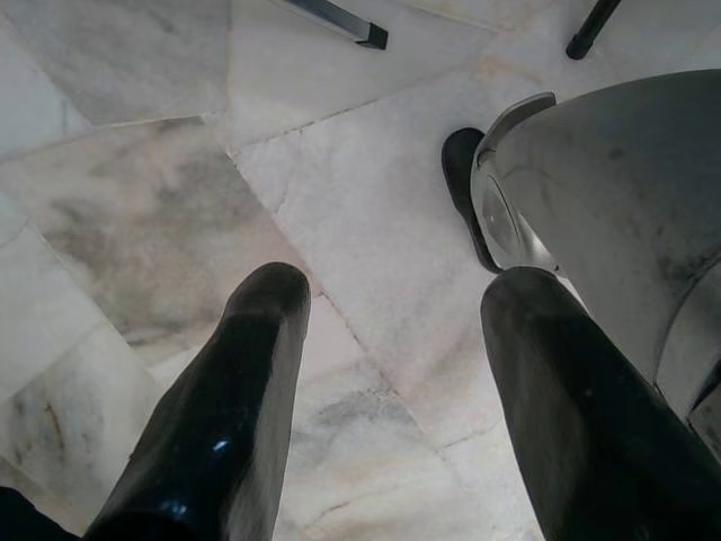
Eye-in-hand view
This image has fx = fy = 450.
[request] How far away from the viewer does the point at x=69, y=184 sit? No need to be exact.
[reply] Approximately 59 centimetres.
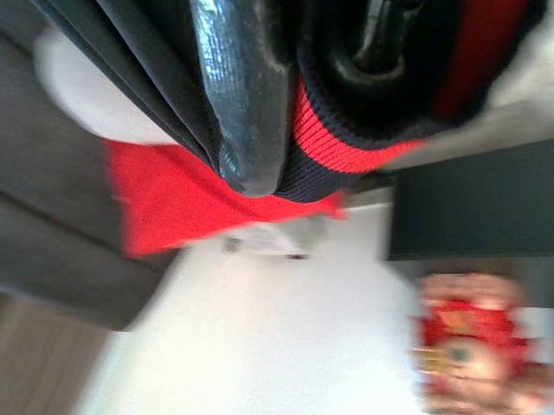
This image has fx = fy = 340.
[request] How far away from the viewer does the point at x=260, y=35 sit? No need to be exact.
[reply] Approximately 6 centimetres.
